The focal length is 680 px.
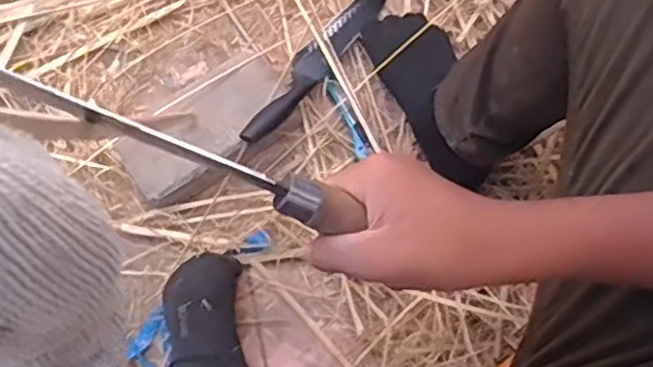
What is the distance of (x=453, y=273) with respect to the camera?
0.361 metres

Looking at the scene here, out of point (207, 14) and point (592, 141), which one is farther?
point (207, 14)

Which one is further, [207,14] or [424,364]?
[207,14]

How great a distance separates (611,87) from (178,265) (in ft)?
1.829

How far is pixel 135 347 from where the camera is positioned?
800 mm

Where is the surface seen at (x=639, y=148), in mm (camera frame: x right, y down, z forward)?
(204, -23, 436)

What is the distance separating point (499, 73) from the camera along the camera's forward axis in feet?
2.023

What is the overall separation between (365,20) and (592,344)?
1.774ft

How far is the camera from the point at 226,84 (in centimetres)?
80.7

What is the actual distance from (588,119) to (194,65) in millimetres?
568

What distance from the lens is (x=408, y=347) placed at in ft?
2.462

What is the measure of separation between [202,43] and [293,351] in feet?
1.346

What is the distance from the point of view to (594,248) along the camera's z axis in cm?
35.8

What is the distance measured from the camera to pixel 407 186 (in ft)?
1.221

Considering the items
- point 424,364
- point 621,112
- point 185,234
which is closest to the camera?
point 621,112

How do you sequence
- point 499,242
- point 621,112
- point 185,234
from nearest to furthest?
1. point 499,242
2. point 621,112
3. point 185,234

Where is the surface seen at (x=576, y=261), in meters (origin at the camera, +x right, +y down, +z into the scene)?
(0.133, 0.041, 0.358)

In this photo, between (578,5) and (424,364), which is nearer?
(578,5)

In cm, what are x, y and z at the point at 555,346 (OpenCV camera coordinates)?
(16.0, 11.4, 47.1)

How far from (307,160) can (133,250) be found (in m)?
0.234

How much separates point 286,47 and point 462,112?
0.924ft

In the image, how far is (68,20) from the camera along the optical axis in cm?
88.8

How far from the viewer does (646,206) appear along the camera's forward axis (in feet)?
1.165
